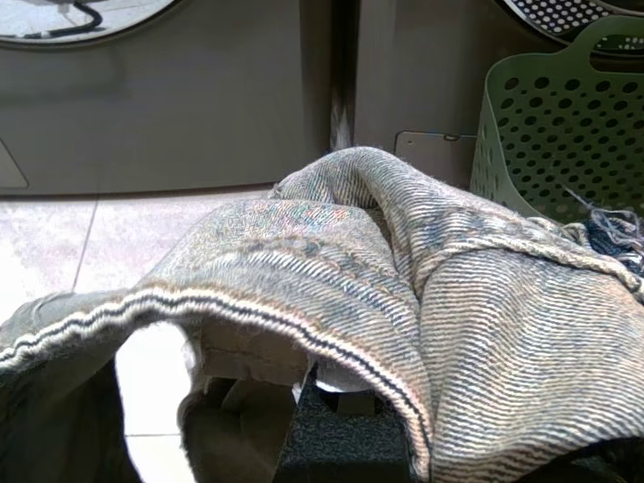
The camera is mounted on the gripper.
Query: Of the spot at pixel (148, 214) and the spot at pixel (299, 97), which one is farther from the camera?
Result: the spot at pixel (148, 214)
Query: Depth-wise, the spot at pixel (6, 247) or the spot at pixel (50, 41): which comes first?
Result: the spot at pixel (50, 41)
Query: What depth does the camera see the spot at pixel (248, 78) at? Use cm.
Result: 77cm
Query: So how far is the spot at pixel (492, 59) from the spot at pixel (148, 214)? Use cm.
Result: 55cm
Query: Now find how far the spot at pixel (6, 247) is from the spot at pixel (50, 41). Use cm.
Result: 34cm
